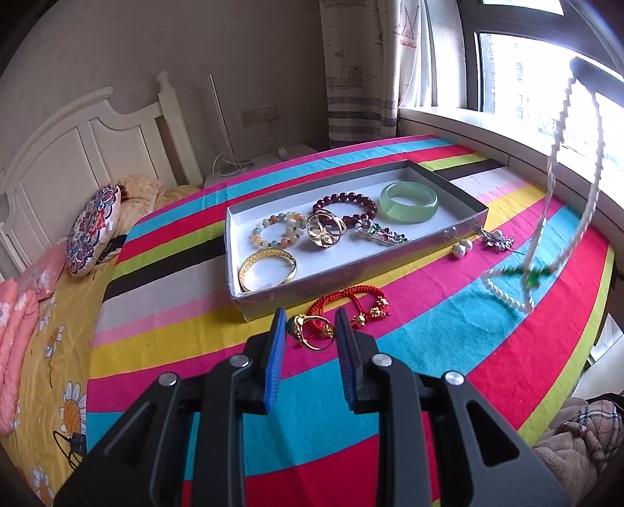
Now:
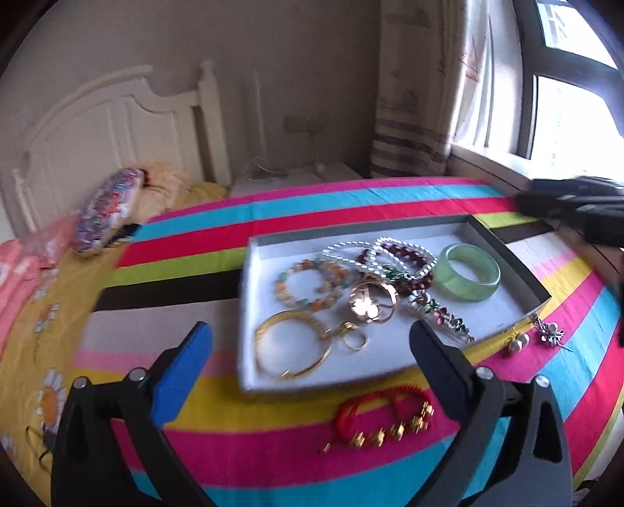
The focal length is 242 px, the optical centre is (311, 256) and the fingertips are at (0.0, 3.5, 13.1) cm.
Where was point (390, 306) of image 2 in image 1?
[339, 234]
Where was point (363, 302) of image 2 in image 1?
[318, 233]
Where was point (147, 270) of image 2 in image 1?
[144, 257]
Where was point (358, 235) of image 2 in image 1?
[313, 191]
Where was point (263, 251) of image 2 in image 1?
[238, 217]
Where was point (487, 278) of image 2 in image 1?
[424, 202]
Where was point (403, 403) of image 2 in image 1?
[362, 299]
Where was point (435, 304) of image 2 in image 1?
[378, 226]
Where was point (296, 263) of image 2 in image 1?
[264, 219]
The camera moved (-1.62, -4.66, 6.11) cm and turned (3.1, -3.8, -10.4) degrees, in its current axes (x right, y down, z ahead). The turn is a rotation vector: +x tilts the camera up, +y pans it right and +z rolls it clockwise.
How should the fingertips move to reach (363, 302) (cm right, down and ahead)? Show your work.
Match in image 1: (318, 233)
Lens distortion: small
Without the rotation = (318, 233) rotated by (-3.1, 3.8, 10.4) degrees = (337, 249)
Disparity in y = 249 − 302 = -53 px
Pixels from centre = 249 − 256 = -7 px
Depth = (focal length × move down − pixels from centre × move ahead) ÷ disparity = (242 × (-4.66) − (-7) × 6.11) ÷ (-53) = (-1127.72 − (-42.77)) ÷ (-53) = -1084.95 ÷ (-53) = 20.5 cm
Right of the camera ≈ 4.6 cm
Down from the camera ≈ 4.0 cm
From the fingertips = (right, down, depth) − fingertips = (4.6, 4.0, 20.5) − (0.0, 3.5, 13.1) = (4.6, 0.5, 7.4) cm
Between the fingers? no
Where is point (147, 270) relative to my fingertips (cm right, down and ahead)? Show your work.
Match in image 1: (144, 257)
Lens distortion: too large to triangulate
Depth by eye ≈ 27.1 cm
Right of the camera ≈ -22.2 cm
Down from the camera ≈ 1.8 cm
From the fingertips = (right, down, depth) − fingertips = (-22.2, 1.8, 27.1) − (0.0, 3.5, 13.1) = (-22.2, -1.7, 14.0) cm
Between the fingers? no
